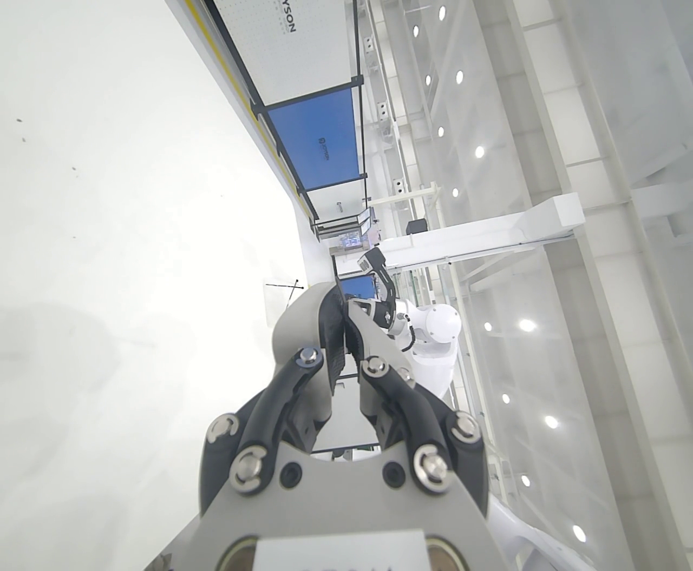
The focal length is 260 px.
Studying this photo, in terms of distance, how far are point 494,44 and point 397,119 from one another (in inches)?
90.51

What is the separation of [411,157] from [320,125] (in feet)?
13.275

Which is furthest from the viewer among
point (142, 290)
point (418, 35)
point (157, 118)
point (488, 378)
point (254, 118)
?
point (418, 35)

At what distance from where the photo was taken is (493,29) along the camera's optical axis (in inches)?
140.48

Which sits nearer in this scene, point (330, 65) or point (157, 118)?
point (157, 118)

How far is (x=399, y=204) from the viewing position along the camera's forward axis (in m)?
5.485

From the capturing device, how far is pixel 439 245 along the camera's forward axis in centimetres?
379.0

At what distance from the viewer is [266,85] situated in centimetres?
193.0

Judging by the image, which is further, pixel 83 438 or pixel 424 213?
pixel 424 213

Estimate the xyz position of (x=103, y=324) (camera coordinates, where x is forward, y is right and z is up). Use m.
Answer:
(0.168, -0.167, -0.015)

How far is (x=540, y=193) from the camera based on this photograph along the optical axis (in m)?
3.330

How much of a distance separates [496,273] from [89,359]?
4989 millimetres

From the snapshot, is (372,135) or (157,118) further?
(372,135)

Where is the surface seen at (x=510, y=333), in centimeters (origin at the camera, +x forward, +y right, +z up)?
(400.1, 274.9, -51.6)

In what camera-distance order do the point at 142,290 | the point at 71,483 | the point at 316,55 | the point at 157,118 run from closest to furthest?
1. the point at 71,483
2. the point at 142,290
3. the point at 157,118
4. the point at 316,55

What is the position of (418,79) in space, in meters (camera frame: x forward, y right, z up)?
(5.400, 1.681, 4.982)

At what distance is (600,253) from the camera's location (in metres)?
2.575

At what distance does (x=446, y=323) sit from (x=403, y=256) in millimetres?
3833

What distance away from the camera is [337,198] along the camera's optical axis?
3.659 meters

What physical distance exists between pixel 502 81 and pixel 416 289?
3661mm

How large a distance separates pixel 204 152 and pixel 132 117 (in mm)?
112

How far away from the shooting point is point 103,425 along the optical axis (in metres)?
0.155

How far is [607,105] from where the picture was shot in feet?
8.297
